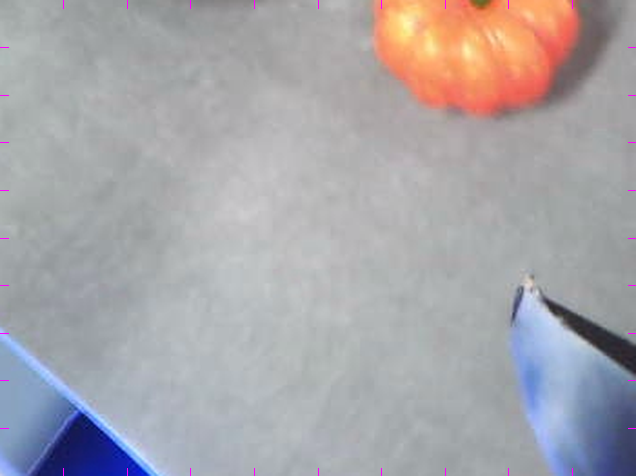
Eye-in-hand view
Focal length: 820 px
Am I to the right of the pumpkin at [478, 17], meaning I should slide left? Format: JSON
{"value": false}

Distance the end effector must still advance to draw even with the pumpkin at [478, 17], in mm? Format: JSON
{"value_mm": 209}

